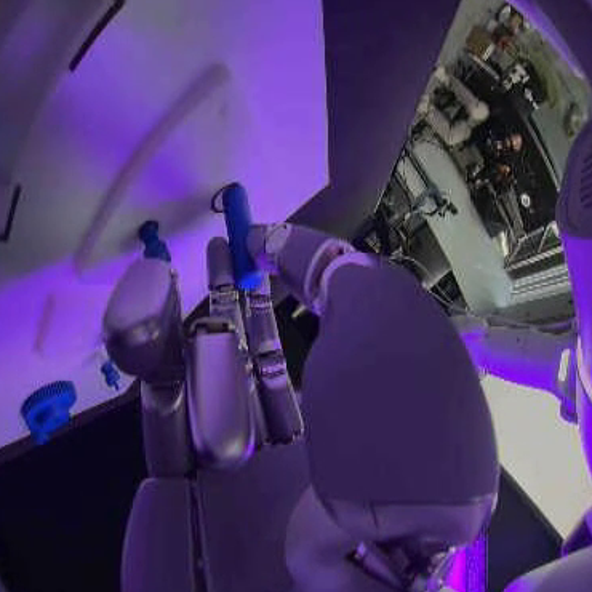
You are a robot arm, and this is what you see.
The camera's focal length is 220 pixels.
**How far from the camera would you say the spot at pixel (253, 202) is in mm?**
158 millimeters

**Quick one: depth of the spot at pixel (269, 189) in mm?**
161 millimeters

**Work out how far the spot at pixel (480, 288) is from the camera's viewpoint. Give it in mm.**
2113 millimeters

**What's the distance to the spot at pixel (277, 122) from the camera position in mm?**
112 millimeters

